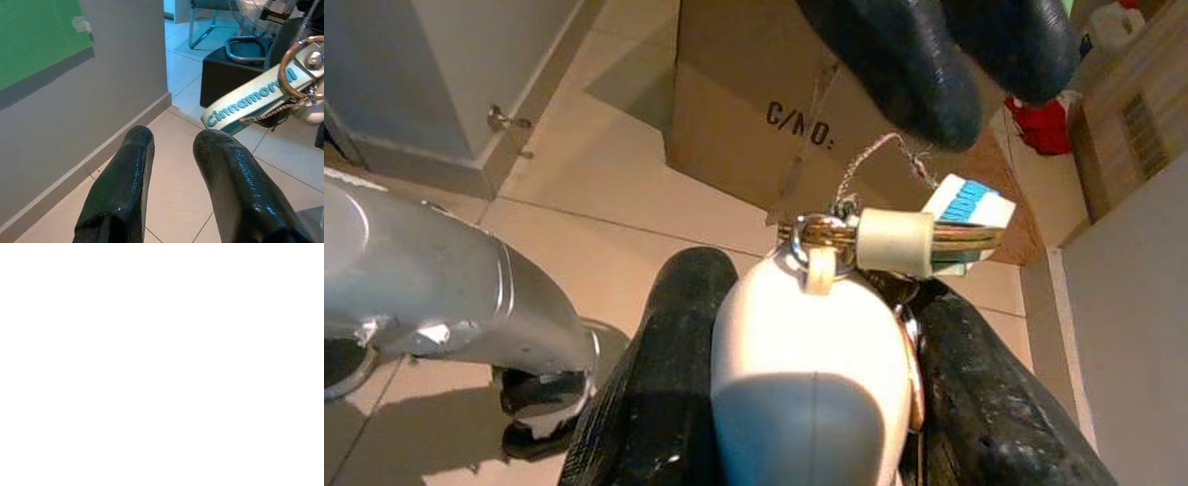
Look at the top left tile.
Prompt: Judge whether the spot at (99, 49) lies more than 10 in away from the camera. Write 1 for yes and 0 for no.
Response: 1

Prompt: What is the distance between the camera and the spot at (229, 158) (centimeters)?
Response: About 7.2 cm

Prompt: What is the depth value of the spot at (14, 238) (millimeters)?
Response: About 790 mm

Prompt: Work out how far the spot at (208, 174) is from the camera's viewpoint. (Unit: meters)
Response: About 0.088 m

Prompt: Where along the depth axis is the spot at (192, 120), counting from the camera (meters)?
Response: About 1.172 m

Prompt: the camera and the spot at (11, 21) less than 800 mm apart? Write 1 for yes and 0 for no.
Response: 1

